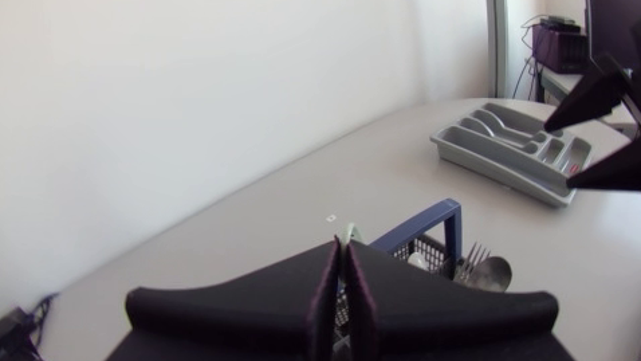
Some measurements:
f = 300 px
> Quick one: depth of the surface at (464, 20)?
103.1 centimeters
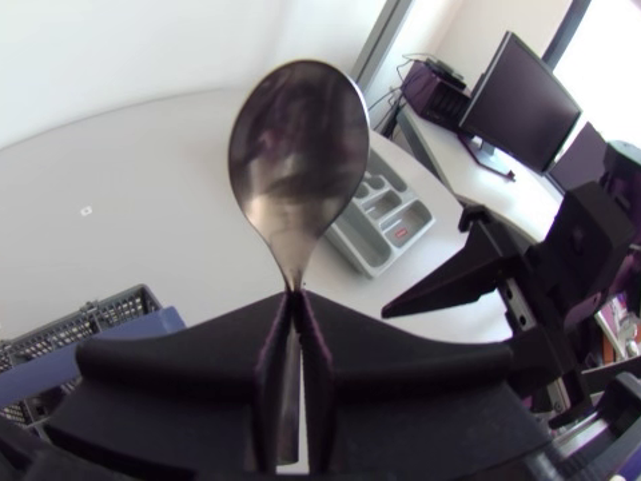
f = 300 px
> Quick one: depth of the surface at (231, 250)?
43.6 centimeters
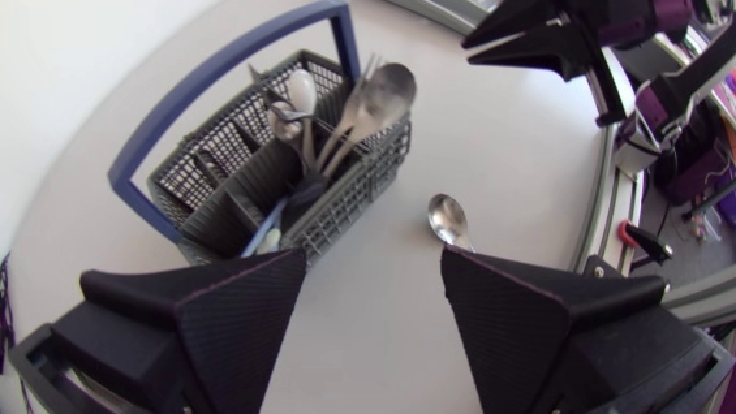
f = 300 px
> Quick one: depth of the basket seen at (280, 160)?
25.6 centimeters
